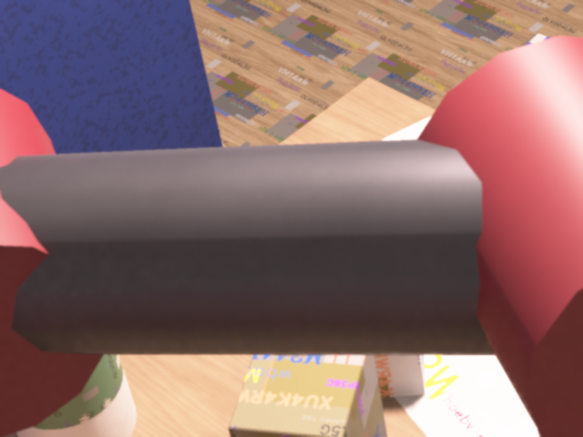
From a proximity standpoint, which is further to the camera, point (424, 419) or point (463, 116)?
point (424, 419)

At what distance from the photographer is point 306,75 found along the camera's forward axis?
2599 mm

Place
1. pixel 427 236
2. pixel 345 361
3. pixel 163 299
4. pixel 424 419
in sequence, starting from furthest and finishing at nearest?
pixel 424 419 > pixel 345 361 > pixel 163 299 > pixel 427 236

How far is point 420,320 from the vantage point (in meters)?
0.64

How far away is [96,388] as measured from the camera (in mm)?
1054

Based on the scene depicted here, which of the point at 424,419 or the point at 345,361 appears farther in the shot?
the point at 424,419

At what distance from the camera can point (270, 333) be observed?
26.34 inches

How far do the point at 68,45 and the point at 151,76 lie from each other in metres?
0.10

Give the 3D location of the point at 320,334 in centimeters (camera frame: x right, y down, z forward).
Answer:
(1.1, 4.4, 66.2)

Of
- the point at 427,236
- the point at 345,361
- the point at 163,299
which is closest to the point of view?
the point at 427,236

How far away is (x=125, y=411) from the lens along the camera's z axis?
3.577ft

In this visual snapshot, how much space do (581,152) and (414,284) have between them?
78mm

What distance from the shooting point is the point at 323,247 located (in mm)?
646

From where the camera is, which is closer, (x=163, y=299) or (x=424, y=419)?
(x=163, y=299)

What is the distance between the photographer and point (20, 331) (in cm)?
70.5

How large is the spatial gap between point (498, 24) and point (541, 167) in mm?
2038

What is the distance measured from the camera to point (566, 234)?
1.939 ft

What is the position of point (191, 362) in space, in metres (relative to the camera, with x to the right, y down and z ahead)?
(-0.066, 0.095, 1.142)

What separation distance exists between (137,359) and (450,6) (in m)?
1.61

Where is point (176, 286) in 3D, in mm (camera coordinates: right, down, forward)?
(-44, 26, 668)

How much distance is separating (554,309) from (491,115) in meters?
0.09

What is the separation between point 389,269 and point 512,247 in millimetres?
52

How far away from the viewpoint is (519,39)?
258.6 centimetres
